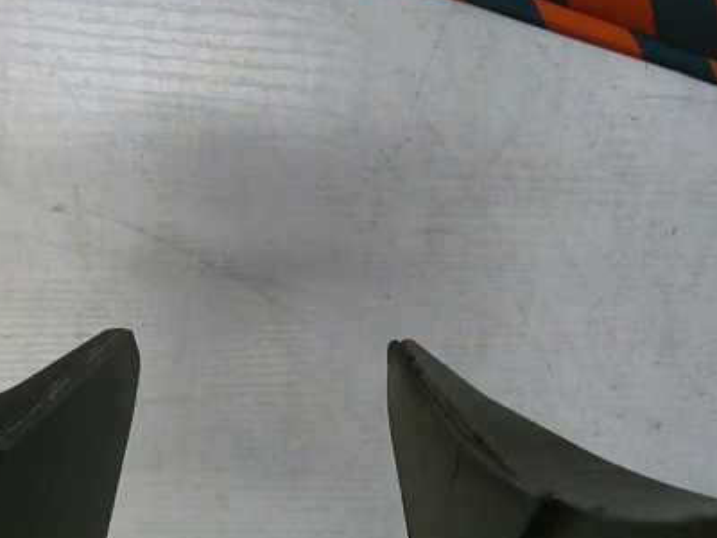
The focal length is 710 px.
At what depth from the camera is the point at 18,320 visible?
0.734ft

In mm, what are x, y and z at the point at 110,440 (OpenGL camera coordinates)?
(-46, -32, -127)

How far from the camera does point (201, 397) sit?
0.24 metres

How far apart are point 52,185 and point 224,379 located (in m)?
0.09

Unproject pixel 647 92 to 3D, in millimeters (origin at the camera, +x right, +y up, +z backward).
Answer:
(98, 60, -251)

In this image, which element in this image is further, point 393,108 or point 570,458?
point 393,108

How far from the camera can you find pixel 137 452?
24.1 cm

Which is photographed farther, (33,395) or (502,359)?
(502,359)

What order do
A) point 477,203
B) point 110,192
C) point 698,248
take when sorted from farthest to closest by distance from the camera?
point 698,248 > point 477,203 > point 110,192

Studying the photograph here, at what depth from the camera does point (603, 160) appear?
253 millimetres

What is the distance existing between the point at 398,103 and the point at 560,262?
8.1 centimetres

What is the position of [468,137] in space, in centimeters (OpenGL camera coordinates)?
(3.6, 4.4, -24.2)

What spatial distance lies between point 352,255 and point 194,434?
84mm

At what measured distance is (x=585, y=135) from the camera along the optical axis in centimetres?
25.0

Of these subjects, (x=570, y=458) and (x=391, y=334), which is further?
(x=391, y=334)

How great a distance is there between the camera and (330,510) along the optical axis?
26.1 cm

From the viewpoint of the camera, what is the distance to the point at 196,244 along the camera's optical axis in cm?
23.1

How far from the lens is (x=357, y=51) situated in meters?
0.23

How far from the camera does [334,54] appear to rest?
227 mm

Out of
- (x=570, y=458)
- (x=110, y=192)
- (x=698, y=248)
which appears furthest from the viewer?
(x=698, y=248)

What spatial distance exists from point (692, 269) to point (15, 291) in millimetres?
239

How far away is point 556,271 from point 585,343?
3.0 centimetres

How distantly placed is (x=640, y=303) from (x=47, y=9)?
22.6 centimetres
